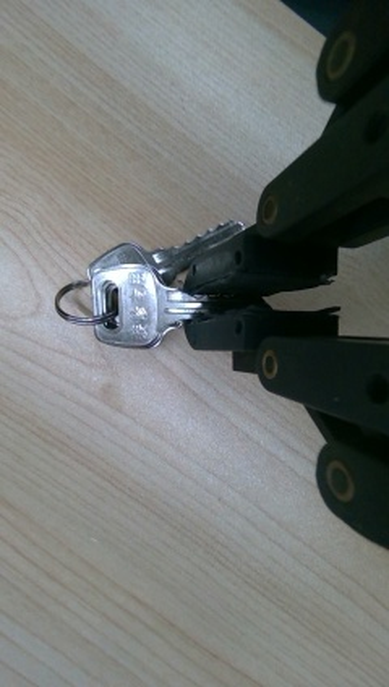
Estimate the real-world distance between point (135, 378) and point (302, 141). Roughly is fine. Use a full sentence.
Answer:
Point (302, 141) lies at a distance from point (135, 378) of about 9 cm.
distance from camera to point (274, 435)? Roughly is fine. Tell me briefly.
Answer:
Along the camera's viewing axis, point (274, 435) is 12 cm out.
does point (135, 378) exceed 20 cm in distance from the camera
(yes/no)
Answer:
no
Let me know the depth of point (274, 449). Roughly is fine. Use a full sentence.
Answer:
In this image, the depth of point (274, 449) is roughly 12 cm.
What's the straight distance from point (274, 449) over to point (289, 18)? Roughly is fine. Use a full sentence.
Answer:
The direct distance between point (274, 449) and point (289, 18) works out to 14 cm.
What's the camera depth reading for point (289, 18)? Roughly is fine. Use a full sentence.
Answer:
In this image, the depth of point (289, 18) is roughly 11 cm.
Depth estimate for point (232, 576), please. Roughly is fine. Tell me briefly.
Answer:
Point (232, 576) appears at a camera distance of 12 cm.
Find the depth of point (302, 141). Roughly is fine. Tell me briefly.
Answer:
The camera's distance to point (302, 141) comes out to 11 cm.
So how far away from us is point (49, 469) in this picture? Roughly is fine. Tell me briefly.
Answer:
The depth of point (49, 469) is 12 cm.
